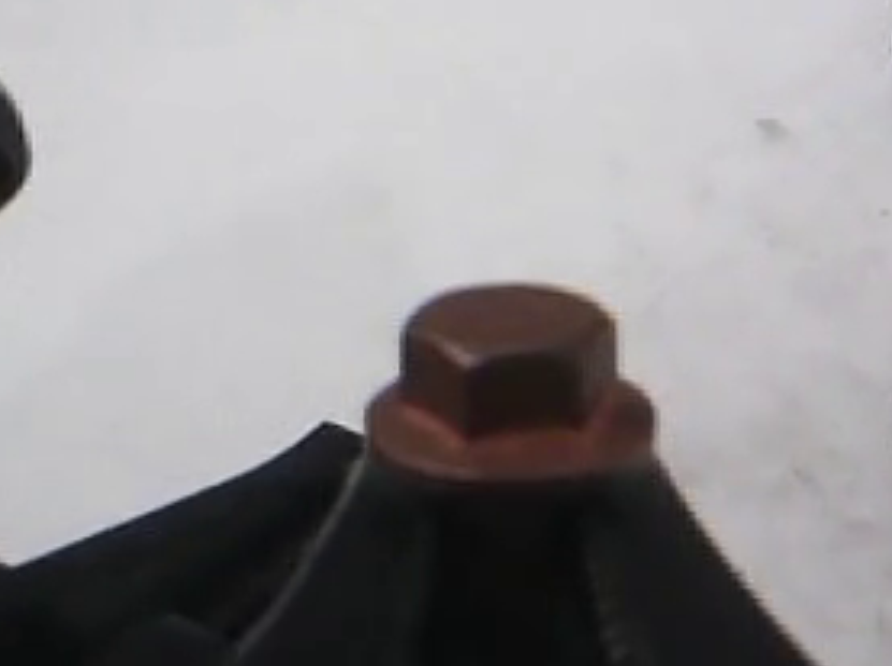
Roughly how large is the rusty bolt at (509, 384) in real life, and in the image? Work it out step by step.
True size ≈ 1.7 cm
Edge pixels: (394, 384), (629, 384)
Size in pixels = 629 − 394 = 235 px
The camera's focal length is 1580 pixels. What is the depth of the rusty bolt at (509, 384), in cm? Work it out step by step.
Depth = focal length × true size / size in pixels = 1580 × 1.7 / 235 = 11.4 cm
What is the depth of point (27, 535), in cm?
42.8
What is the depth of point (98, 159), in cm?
53.4
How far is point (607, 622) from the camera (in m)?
0.09
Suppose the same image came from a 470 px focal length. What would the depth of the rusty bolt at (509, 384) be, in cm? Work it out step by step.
Depth = focal length × true size / size in pixels = 470 × 1.7 / 235 = 3.4 cm
